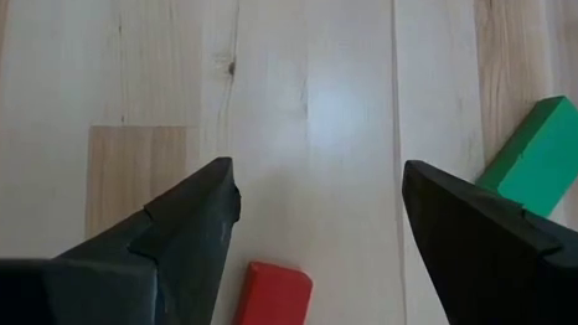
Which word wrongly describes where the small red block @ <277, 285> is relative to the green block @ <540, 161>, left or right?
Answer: Right
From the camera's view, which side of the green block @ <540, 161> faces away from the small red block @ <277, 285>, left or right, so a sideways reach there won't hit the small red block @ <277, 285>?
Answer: Right
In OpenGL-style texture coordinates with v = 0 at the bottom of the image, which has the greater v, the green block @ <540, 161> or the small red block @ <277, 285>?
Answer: The green block
